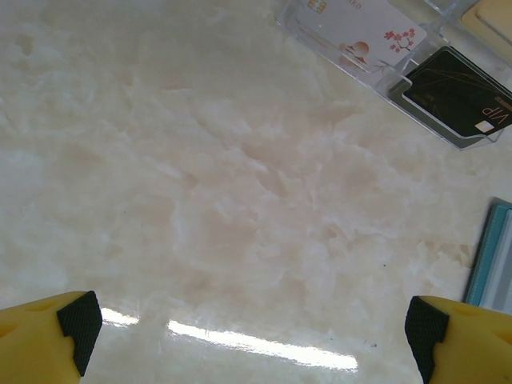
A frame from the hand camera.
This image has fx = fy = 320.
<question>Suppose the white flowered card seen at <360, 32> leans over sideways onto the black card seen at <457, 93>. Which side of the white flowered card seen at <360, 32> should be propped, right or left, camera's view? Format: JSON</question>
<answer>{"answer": "right"}</answer>
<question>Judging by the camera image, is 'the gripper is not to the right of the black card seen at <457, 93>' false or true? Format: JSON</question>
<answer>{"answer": "true"}</answer>
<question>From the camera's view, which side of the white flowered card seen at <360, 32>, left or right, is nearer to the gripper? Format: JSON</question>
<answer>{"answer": "left"}</answer>
